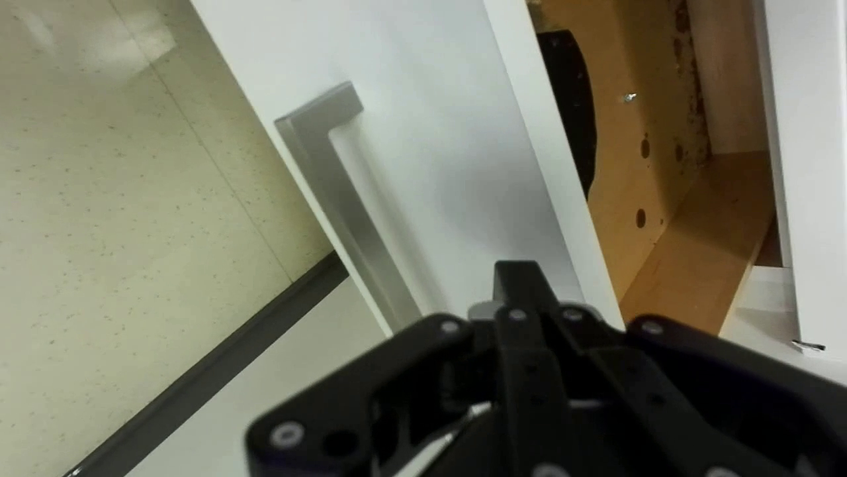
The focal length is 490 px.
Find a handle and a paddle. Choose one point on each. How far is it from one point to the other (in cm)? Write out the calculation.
Handle: at (353, 221), depth ≈ 20.0 cm
Paddle: at (574, 105), depth ≈ 38.2 cm
Gap across the image ≈ 17.6 cm
Depth gap = 38.2 - 20.0 = 18.2 cm
Total distance = sqrt(gap across the image^2 + depth gap^2) = sqrt(17.6^2 + 18.2^2) = 25.3 cm
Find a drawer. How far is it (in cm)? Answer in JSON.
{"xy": [555, 153], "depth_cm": 16.1}
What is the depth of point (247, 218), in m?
0.938
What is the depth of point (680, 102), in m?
0.552
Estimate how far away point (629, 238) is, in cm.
48.0
